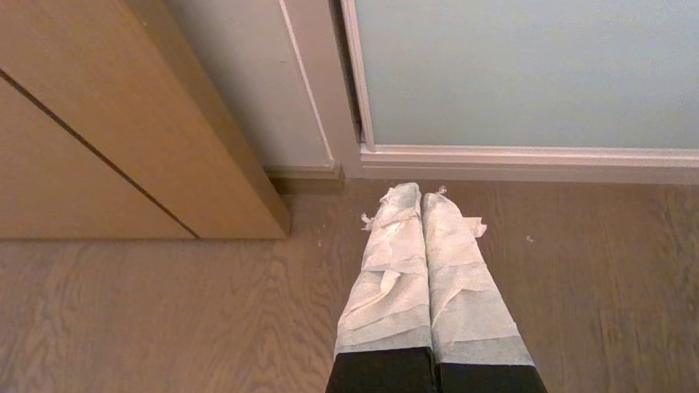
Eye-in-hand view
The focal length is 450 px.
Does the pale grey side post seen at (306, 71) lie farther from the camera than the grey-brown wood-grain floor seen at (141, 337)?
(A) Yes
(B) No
B

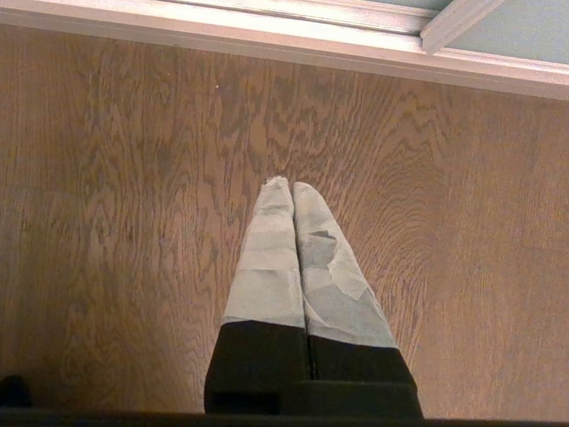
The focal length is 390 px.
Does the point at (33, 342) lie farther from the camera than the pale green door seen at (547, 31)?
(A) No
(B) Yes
B

